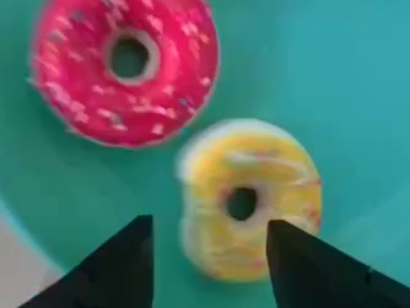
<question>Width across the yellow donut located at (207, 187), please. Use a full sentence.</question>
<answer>Measured across, the yellow donut located at (207, 187) comes to 0.046 m.</answer>
